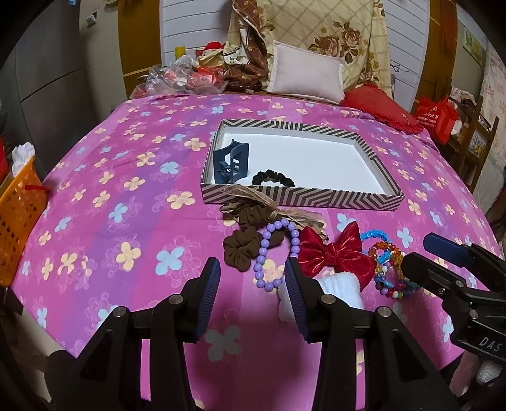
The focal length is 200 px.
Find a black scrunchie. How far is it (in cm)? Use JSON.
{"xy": [274, 178], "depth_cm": 30.3}
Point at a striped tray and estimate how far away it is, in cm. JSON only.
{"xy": [284, 196], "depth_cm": 25.9}
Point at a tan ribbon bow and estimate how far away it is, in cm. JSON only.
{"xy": [268, 204], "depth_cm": 22.7}
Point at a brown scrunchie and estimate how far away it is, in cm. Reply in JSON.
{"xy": [240, 250], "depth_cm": 20.6}
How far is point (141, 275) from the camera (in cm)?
19.6
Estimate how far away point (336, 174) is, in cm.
33.8
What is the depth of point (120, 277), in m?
0.190
